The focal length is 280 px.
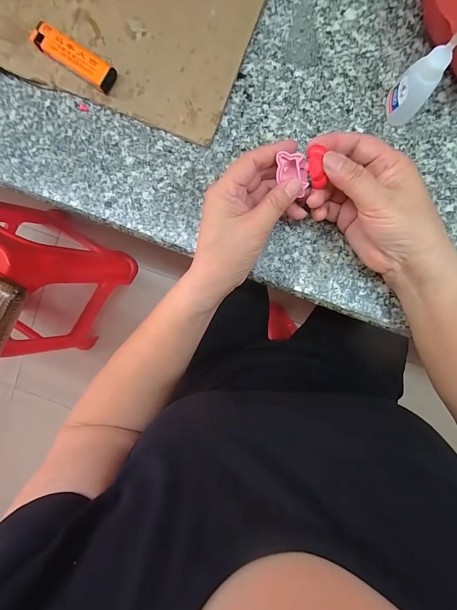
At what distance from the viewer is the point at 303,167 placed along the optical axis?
22.9 cm

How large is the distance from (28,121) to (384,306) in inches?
15.89

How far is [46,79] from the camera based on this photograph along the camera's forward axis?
277mm

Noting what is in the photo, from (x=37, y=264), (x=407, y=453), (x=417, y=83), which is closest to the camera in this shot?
(x=407, y=453)

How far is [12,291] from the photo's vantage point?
55.2 centimetres

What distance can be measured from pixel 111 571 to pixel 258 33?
0.418 metres

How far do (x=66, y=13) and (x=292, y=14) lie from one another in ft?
0.714

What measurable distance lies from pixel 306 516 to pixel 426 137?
332 mm

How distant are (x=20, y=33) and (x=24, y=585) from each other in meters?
0.437

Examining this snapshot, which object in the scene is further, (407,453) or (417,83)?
(417,83)

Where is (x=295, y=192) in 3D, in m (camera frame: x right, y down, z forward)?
(0.054, -0.091, 0.228)

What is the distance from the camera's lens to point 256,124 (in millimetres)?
275

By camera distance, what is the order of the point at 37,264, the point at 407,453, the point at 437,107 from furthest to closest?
the point at 37,264, the point at 437,107, the point at 407,453

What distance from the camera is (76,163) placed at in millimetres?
287

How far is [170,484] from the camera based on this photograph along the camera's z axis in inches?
6.70

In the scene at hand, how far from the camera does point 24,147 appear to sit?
0.949 feet

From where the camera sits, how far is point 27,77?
277 mm

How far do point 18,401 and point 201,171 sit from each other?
1.365 m

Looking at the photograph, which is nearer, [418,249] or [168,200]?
[418,249]

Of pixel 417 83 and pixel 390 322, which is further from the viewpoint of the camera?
pixel 390 322

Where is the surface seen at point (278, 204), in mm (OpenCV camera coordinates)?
(40, -81, 227)

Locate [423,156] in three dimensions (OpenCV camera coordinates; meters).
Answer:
(0.187, -0.143, 0.268)

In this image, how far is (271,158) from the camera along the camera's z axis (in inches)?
8.79
